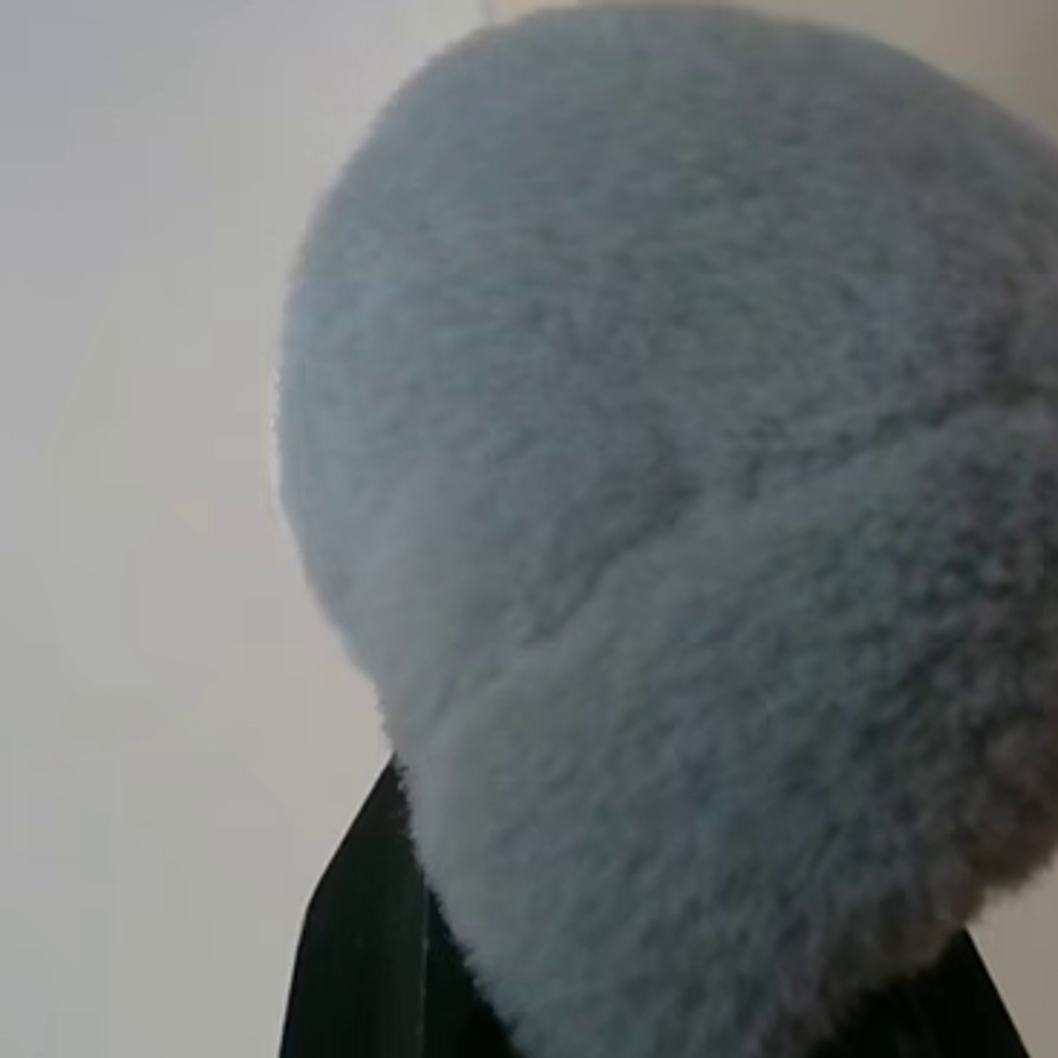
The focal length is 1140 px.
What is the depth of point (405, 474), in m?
0.07
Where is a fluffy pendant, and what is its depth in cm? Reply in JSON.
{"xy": [782, 569], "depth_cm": 5.7}
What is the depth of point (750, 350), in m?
0.06
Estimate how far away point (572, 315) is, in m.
0.06
